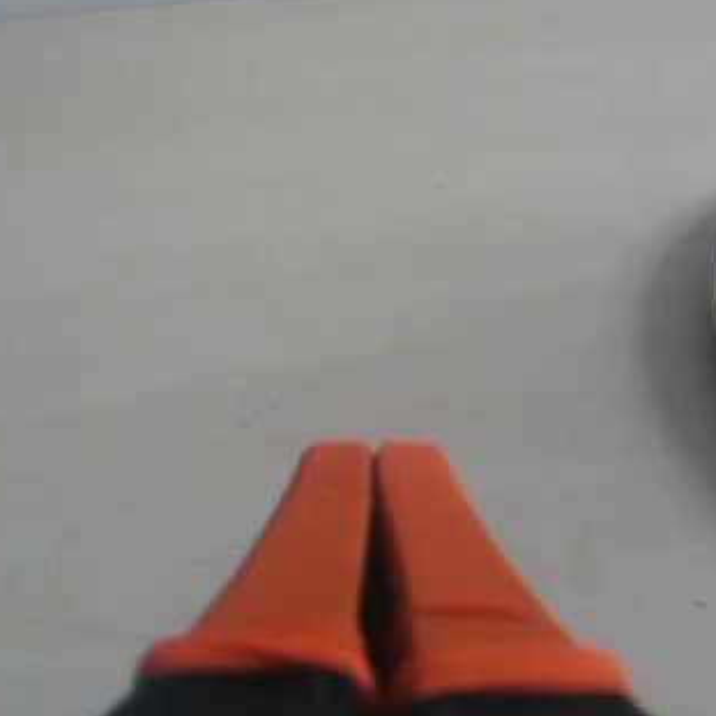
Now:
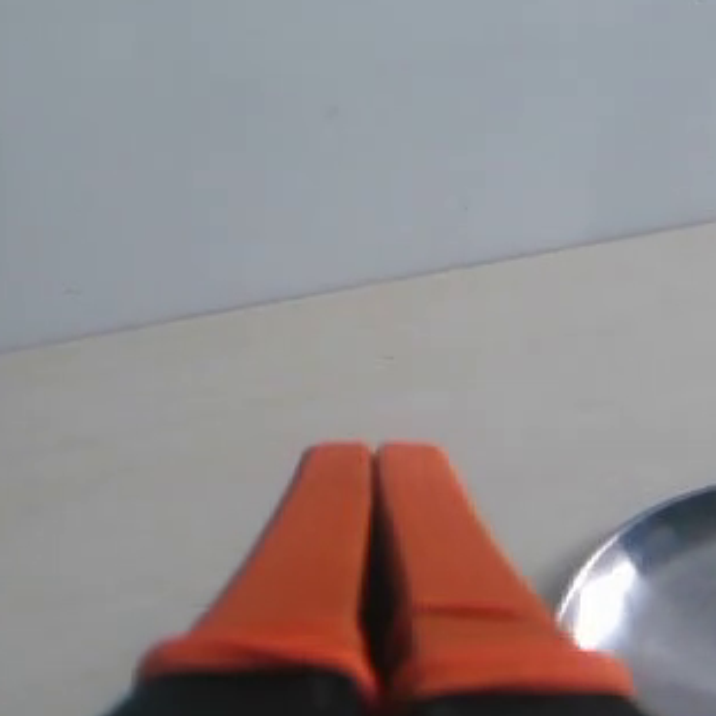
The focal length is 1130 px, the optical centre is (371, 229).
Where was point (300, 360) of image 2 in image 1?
[455, 22]
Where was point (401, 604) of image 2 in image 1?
on the gripper
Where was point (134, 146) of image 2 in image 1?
out of view
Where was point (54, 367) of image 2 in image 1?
[198, 19]
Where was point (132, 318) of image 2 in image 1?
out of view
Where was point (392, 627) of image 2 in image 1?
on the gripper
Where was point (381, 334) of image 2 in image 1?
[543, 5]
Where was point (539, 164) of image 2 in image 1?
out of view
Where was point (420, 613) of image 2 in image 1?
on the gripper
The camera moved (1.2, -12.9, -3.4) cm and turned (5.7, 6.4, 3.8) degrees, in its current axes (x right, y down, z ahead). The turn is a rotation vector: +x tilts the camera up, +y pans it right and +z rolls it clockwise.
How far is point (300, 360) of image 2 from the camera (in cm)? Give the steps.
In image 1: (455, 22)
Lens distortion: small
Without the rotation = (455, 22) rotated by (-5.7, -6.4, -3.8) degrees = (318, 136)
Shift in y = 136 - 360 = -224 px
Pixels from centre = 136 - 229 = -93 px
Depth = (focal length × move down - pixels from centre × move ahead) / shift = (1130 × (-12.9) - (-93) × (-3.4)) / (-224) = (-14577 - 316.2) / (-224) = -14893.2 / (-224) = 66.5 cm
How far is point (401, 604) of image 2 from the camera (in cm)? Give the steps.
In image 1: it moves with the camera, so can't triangulate
Depth ≈ 8.8 cm
